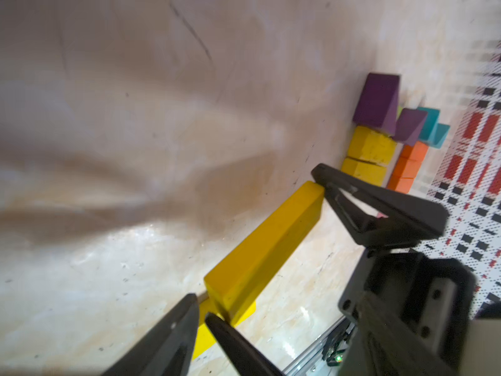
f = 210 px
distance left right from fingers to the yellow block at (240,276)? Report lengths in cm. left: 2 cm
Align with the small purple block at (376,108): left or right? right
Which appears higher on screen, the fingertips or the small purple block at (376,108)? the small purple block at (376,108)
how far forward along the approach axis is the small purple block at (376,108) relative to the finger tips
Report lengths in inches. approximately 5 in
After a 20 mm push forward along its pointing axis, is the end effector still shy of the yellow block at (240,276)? no
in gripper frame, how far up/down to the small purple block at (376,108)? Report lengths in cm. up: 6 cm
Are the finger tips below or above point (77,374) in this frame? above
